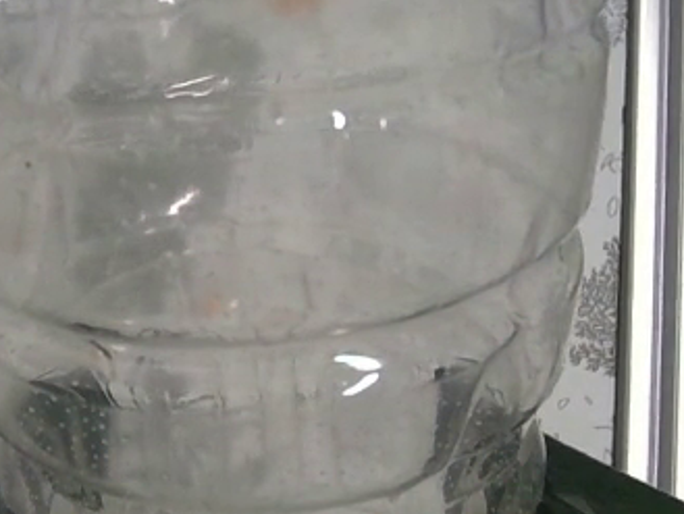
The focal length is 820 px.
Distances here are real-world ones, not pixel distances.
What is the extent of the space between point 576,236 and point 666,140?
5.2 centimetres

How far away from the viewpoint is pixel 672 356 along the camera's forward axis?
332 mm

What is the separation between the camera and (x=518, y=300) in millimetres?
333

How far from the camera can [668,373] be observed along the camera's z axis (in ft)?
1.09

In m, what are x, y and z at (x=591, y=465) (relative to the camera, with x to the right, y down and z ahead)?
(0.029, 0.025, 0.098)

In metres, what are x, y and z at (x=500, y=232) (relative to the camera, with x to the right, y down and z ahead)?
(0.063, -0.010, 0.339)

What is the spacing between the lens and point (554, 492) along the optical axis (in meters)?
0.09

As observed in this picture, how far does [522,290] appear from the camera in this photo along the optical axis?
334 mm

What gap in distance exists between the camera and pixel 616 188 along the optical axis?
33.7 cm

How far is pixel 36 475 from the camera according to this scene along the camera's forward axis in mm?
102

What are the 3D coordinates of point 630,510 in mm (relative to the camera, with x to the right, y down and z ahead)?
(29, 26, 85)

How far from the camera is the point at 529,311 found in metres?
0.33

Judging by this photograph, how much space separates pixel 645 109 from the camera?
33.9 centimetres
